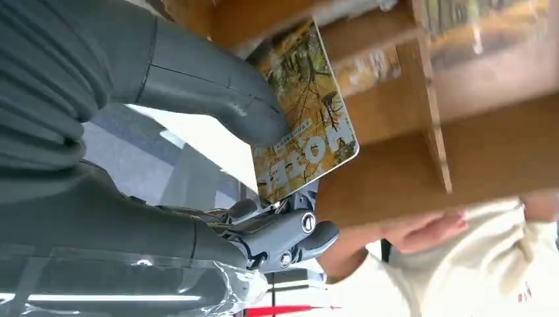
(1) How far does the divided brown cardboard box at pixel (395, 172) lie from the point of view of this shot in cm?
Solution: About 20.9 cm
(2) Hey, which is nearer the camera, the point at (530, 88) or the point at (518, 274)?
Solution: The point at (530, 88)
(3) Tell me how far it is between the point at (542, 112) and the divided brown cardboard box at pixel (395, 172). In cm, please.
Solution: About 9.7 cm
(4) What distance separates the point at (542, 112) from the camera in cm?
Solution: About 18.2 cm
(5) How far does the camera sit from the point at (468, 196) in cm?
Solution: About 18.0 cm
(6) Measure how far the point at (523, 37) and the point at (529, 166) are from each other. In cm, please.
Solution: About 7.6 cm
